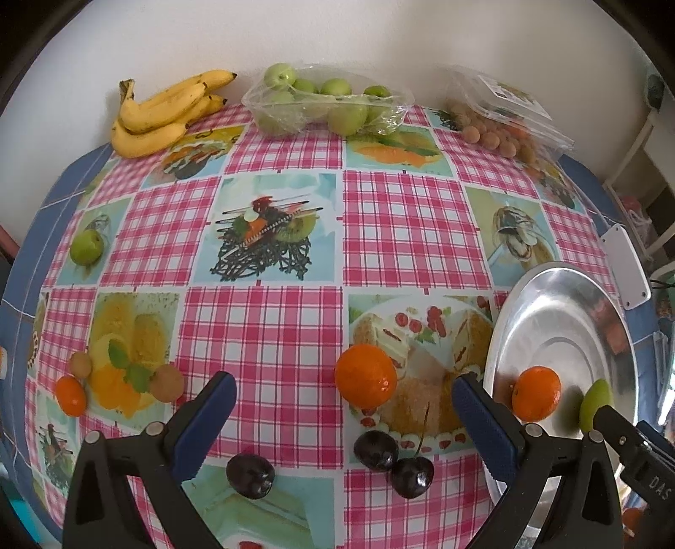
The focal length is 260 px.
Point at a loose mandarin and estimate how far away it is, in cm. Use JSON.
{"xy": [366, 376], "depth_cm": 13.1}
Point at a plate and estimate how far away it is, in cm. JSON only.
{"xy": [560, 304], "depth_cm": 18.1}
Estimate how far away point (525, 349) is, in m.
0.168
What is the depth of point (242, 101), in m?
0.203
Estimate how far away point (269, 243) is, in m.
0.198
